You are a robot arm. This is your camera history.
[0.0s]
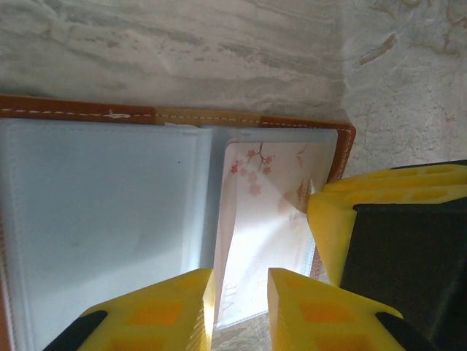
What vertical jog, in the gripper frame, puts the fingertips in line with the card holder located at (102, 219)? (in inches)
0.6 in up.

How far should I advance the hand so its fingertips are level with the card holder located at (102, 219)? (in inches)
0.5 in.

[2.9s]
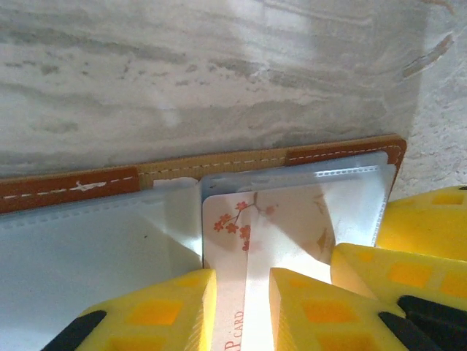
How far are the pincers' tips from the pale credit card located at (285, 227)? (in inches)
0.9 in.

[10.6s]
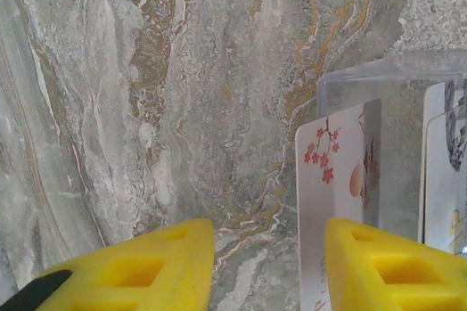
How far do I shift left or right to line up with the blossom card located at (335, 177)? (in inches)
0.9 in to the right.

